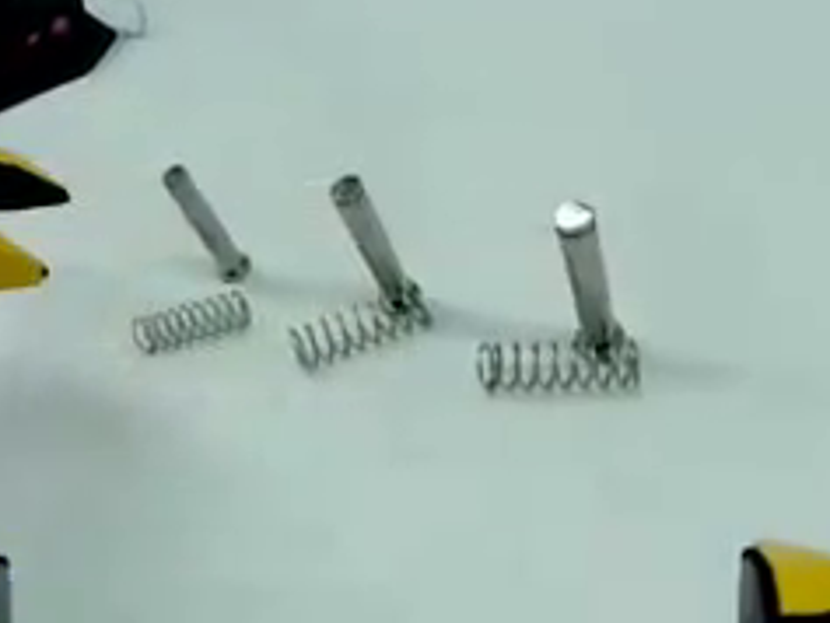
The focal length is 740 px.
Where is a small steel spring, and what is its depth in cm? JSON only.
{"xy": [344, 330], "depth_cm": 27.4}
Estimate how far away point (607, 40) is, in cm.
36.3
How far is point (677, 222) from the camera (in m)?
0.258
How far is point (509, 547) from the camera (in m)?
0.191
